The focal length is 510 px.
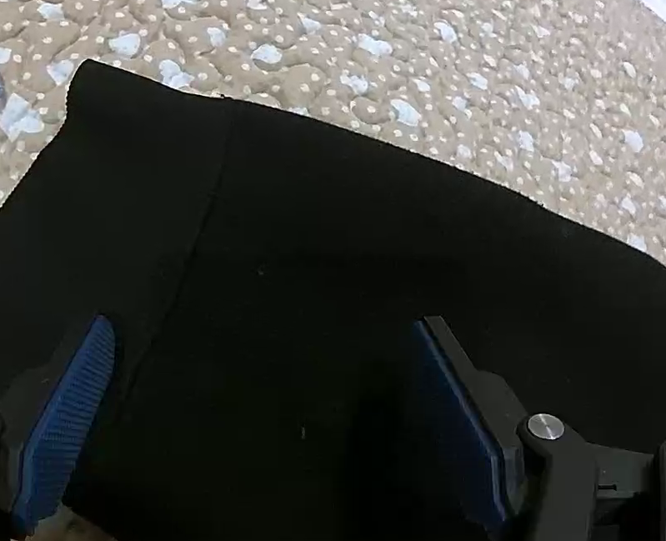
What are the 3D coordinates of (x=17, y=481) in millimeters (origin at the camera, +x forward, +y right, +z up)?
(61, -44, -33)

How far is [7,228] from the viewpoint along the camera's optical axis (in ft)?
0.393

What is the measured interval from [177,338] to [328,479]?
2.01 inches

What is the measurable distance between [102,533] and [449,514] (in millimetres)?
88

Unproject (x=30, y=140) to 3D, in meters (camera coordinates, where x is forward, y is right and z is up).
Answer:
(0.143, -0.098, 0.041)

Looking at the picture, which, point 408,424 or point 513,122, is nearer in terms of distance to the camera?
point 408,424

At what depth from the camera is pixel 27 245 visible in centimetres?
11.9

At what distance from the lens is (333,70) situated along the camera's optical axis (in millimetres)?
202

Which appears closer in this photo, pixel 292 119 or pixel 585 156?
pixel 292 119

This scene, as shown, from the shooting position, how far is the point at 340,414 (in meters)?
0.127

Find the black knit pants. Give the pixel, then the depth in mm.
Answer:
(349, 322), 136 mm

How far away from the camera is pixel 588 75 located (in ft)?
0.996

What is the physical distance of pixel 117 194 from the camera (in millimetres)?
130

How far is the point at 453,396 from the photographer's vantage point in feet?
0.299

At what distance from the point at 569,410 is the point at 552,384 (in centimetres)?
1.1

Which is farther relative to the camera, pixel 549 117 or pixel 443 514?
pixel 549 117

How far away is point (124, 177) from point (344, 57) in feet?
0.396

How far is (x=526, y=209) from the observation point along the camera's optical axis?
0.551ft
